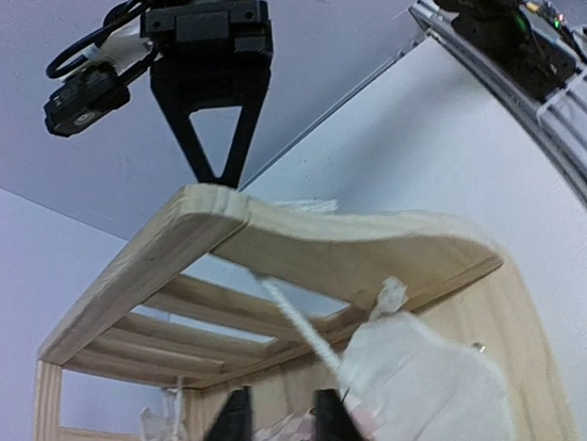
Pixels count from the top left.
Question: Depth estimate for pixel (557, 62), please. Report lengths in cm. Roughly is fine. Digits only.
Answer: 31

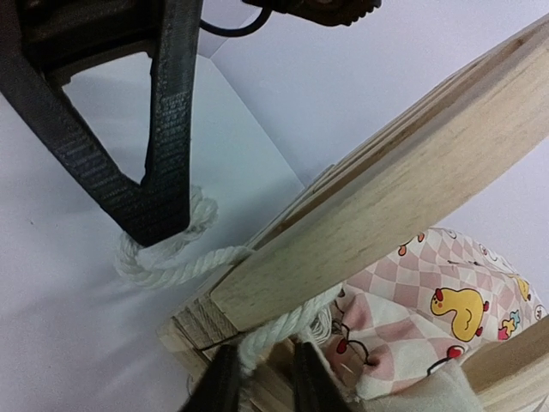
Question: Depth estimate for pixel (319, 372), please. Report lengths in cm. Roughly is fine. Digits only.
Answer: 7

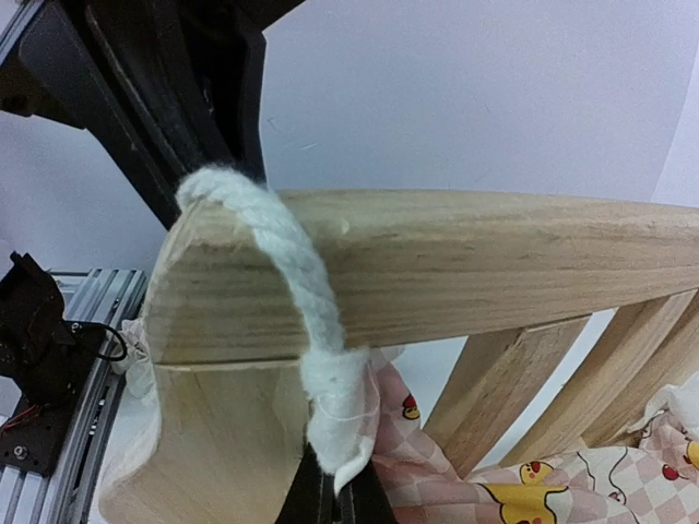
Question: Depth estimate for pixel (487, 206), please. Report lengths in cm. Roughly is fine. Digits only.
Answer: 6

